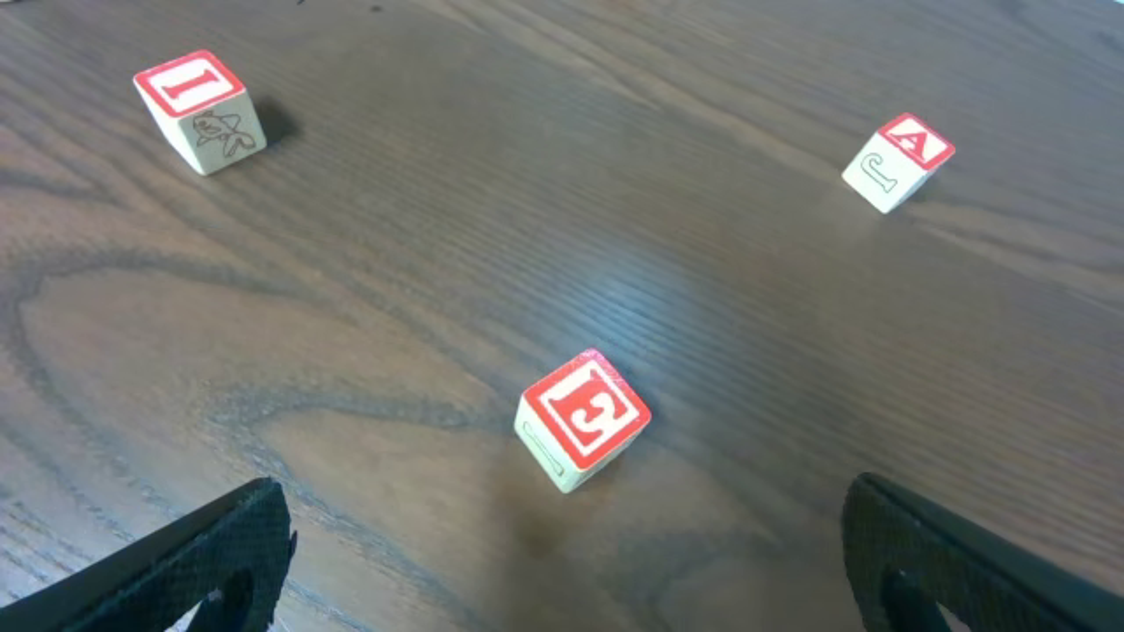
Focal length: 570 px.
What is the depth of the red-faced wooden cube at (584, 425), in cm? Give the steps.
True size: about 3.2 cm
Opposite edges: (546, 377), (612, 460)
Apparent size = sqrt((612 - 546)^2 + (460 - 377)^2) = 106 px
Depth = focal length * true size / apparent size = 570 * 3.2 / 106 = 17.2 cm
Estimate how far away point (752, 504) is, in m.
0.198
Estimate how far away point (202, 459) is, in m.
0.178
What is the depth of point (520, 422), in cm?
18.7
